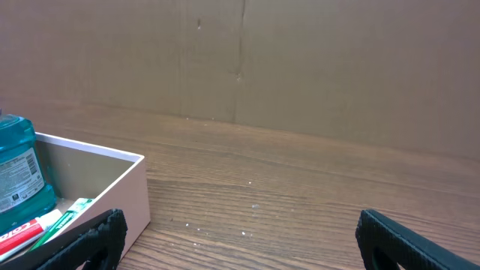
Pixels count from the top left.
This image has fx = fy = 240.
planar fingertip move to the red-and-white tube at (x=26, y=230)	left by 237 millimetres and down by 139 millimetres
the red-and-white tube at (x=26, y=230) distance along gripper axis	127 millimetres
fingertips to the container at (x=136, y=198)	222 millimetres
sideways move to the blue mouthwash bottle at (x=16, y=174)	left by 248 millimetres
the blue mouthwash bottle at (x=16, y=174) approach depth from the fingertips	153 millimetres
